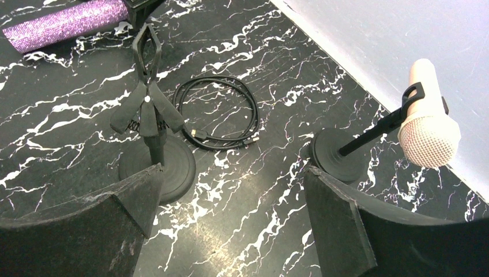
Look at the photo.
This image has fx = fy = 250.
### Which would a lidar pulse from the camera bounce back from later: the cream microphone seen at <428, 135> or the purple glitter microphone seen at <68, 23>?
the purple glitter microphone

### A bar sliding in from the right side of the image would reach which one last, the cream microphone seen at <428, 135> or the purple glitter microphone seen at <68, 23>?
the purple glitter microphone

### Would sliding the purple glitter microphone seen at <68, 23> a little rightward in the image bring it nearer to the cream microphone seen at <428, 135>?
yes

### If the purple glitter microphone seen at <68, 23> were moved to exactly where the cream microphone seen at <428, 135> is, would it look bigger in the photo?
yes

